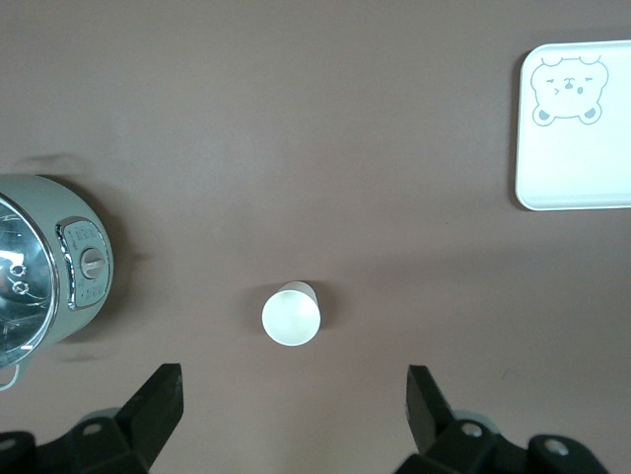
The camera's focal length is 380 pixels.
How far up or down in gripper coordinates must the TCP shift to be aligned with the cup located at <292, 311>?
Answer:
Down 2.3 inches.
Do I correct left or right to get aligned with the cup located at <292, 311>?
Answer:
Left.
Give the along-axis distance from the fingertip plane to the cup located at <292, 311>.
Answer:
13.1 inches.
